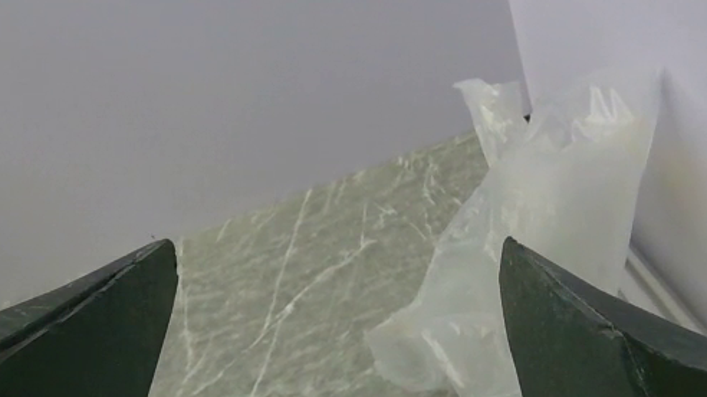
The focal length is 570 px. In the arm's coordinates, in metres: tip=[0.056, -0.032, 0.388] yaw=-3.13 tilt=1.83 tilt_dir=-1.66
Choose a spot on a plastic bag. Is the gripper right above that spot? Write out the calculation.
Plastic bag: at (530, 216)
Spot straight below the gripper: below the picture
Error right in the picture ≈ 0.072 m
Error up in the picture ≈ 0.229 m
Picture right, in the arm's axes = (cos(yaw), sin(yaw)) = (cos(-3.13), sin(-3.13)) = (-1.000, -0.012)
Picture up, in the arm's axes = (-sin(yaw), cos(yaw)) = (0.012, -1.000)
Move = error right * picture right + error up * picture up = 0.072 * (-1.000, -0.012) + 0.229 * (0.012, -1.000) = (-0.069, -0.230) m
New position = tip + move = (0.056, -0.032) + (-0.069, -0.230) = (-0.013, -0.262) m
Length of the move = sqrt((-0.069)^2 + (-0.230)^2) = 0.240 m
Lined up (within 0.02 m)? 0.240 >= 0.02, so no
